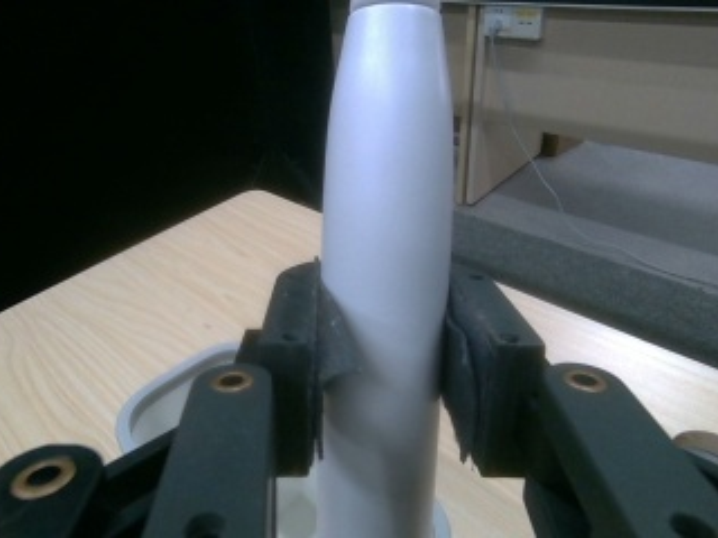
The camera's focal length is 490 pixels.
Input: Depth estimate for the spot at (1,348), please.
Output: ~41.8 cm.
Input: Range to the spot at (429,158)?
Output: ~8.5 cm.
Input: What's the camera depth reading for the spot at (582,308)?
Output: ~155.6 cm.
